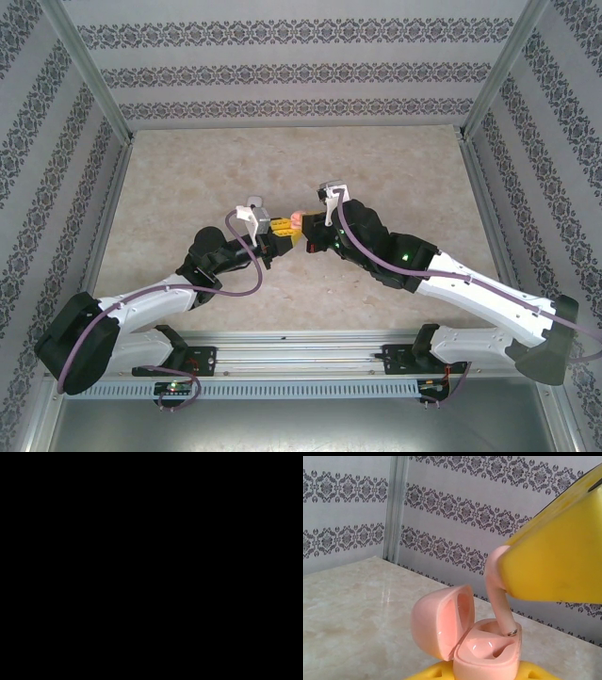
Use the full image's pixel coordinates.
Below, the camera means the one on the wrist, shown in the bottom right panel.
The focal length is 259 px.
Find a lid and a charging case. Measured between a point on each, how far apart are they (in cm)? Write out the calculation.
Lid: at (440, 621), depth ≈ 7.9 cm
Charging case: at (483, 670), depth ≈ 7.3 cm
Offset across the image ≈ 1.8 cm
Depth offset = 7.9 - 7.3 = 0.6 cm
Distance = sqrt(offset across the image^2 + depth offset^2) = sqrt(1.8^2 + 0.6^2) = 1.9 cm
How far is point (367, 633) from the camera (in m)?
0.473
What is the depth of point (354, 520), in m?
0.709
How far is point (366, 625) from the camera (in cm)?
49.6
